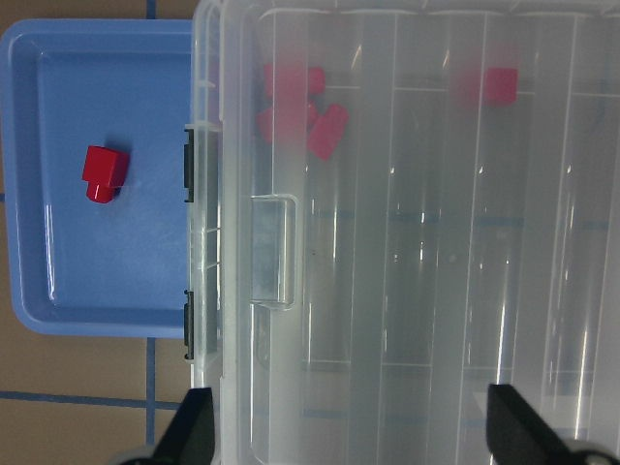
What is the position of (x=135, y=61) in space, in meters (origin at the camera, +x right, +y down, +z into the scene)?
(-0.189, -0.184, 0.478)

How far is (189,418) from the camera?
12.5 cm

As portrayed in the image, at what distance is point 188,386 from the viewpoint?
524mm

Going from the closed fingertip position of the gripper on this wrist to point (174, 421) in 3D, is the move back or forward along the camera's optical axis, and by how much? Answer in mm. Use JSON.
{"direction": "back", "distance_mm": 37}

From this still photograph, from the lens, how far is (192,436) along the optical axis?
12.2 cm

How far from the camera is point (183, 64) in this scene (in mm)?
476

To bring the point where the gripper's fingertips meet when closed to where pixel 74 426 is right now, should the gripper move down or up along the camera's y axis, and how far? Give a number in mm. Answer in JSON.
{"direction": "down", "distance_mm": 173}

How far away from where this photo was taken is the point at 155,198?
49.7cm

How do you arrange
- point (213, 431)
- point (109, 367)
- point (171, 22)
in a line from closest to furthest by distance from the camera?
1. point (213, 431)
2. point (171, 22)
3. point (109, 367)

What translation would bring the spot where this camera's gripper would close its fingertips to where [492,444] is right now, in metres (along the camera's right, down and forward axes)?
(0.044, 0.009, -0.019)

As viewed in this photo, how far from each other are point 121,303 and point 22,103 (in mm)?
238

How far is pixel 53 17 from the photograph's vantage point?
476 mm

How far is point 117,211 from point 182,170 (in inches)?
3.45

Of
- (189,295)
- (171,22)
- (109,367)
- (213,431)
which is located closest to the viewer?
(213,431)

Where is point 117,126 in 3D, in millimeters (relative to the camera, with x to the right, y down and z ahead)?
(-212, -117, 489)

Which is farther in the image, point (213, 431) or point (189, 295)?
point (189, 295)

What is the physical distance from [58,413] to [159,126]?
14.21 inches

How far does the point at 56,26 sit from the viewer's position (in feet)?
1.477

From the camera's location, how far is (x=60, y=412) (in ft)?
1.752

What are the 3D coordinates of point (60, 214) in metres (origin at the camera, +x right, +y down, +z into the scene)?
(-0.282, -0.022, 0.502)

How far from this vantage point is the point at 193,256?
1.086ft

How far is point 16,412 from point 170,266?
26.5cm

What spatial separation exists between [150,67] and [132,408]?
0.389 metres

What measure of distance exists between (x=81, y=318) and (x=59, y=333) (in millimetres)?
28

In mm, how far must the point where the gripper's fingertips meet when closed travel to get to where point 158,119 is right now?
414

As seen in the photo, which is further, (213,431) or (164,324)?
(164,324)

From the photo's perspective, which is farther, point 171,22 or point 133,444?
point 133,444
